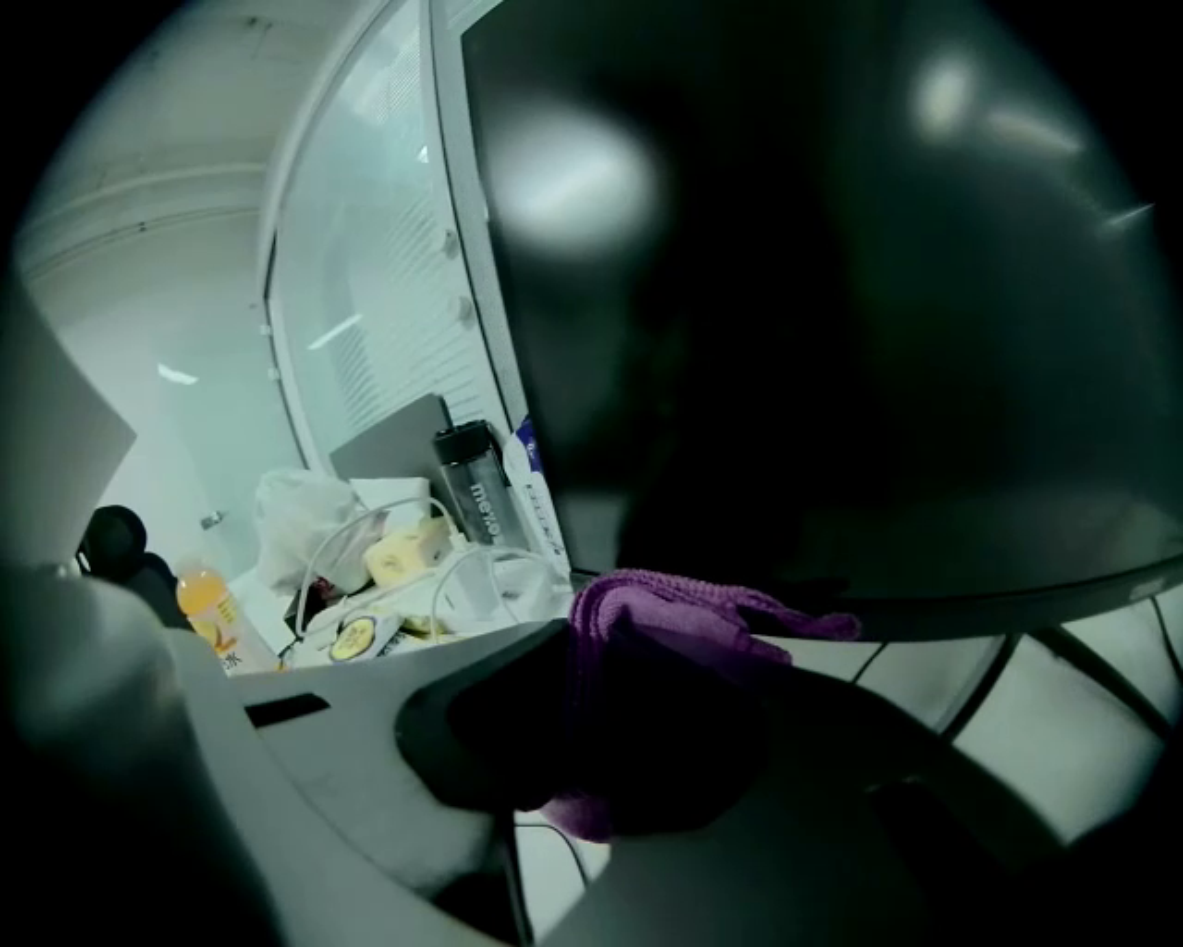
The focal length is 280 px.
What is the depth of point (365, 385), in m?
0.482
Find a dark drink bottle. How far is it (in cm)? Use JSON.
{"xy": [479, 487], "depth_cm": 31.8}
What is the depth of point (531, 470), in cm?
26.2
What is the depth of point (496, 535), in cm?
33.3
